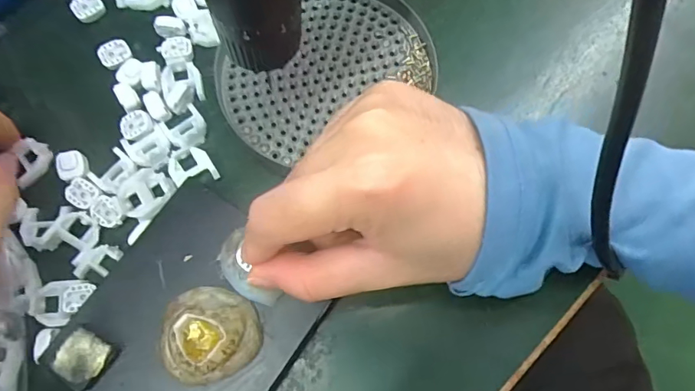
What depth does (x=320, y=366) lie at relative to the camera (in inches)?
9.33

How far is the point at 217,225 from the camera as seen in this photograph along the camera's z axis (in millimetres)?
235

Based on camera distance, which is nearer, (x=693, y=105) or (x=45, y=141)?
(x=45, y=141)

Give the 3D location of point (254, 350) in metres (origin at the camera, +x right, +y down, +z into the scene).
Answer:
(-0.041, 0.068, 0.216)

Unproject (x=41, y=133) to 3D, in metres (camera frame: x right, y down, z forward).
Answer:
(-0.167, -0.034, 0.269)

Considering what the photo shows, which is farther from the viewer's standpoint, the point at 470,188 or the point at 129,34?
the point at 129,34

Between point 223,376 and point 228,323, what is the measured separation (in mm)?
23

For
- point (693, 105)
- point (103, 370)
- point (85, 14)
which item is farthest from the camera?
point (693, 105)

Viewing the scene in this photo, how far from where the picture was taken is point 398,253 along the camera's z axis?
0.18 metres

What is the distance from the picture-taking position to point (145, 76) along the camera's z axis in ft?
0.87

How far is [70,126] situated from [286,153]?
0.397 feet

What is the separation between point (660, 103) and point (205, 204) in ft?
1.01

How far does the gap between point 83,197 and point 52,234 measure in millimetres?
23

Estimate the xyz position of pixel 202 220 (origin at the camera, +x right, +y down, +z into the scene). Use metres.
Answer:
(-0.069, 0.012, 0.234)

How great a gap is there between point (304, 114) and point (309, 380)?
0.14 metres

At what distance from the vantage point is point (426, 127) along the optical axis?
18.0 centimetres

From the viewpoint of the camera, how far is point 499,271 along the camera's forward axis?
18.9 cm

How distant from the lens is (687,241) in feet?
0.62

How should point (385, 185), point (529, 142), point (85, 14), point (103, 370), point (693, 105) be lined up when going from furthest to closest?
1. point (693, 105)
2. point (85, 14)
3. point (103, 370)
4. point (529, 142)
5. point (385, 185)

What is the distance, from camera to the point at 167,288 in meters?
0.22

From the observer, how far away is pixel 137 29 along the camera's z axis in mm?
288

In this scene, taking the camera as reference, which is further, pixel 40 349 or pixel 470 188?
pixel 40 349

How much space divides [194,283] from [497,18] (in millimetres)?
224
